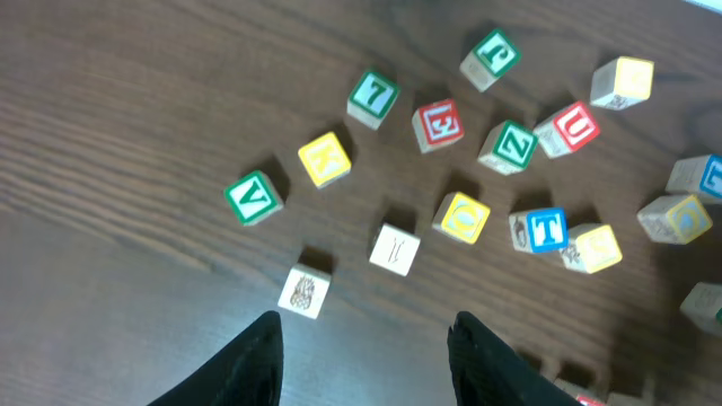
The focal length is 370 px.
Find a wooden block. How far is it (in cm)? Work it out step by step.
Pixel: (675, 220)
Edges: (661, 198), (689, 241)
Apparent size = √((689 - 661)² + (241 - 198)²) = 51 px
Physical size ≈ 3.9 cm
Depth = focal length · physical size / apparent size = 370 · 3.9 / 51 = 28.3 cm
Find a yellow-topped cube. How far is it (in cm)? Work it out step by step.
Pixel: (324, 158)
Edges: (314, 140), (335, 178)
Apparent size = √((335 - 314)² + (178 - 140)²) = 43 px
Physical size ≈ 3.2 cm
Depth = focal length · physical size / apparent size = 370 · 3.2 / 43 = 27.5 cm
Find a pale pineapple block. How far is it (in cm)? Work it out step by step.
Pixel: (307, 285)
Edges: (297, 312), (313, 268)
Apparent size = √((313 - 297)² + (312 - 268)²) = 47 px
Physical size ≈ 3.3 cm
Depth = focal length · physical size / apparent size = 370 · 3.3 / 47 = 26.0 cm
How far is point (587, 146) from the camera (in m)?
0.316
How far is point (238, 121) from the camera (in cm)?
29.9
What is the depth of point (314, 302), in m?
0.266
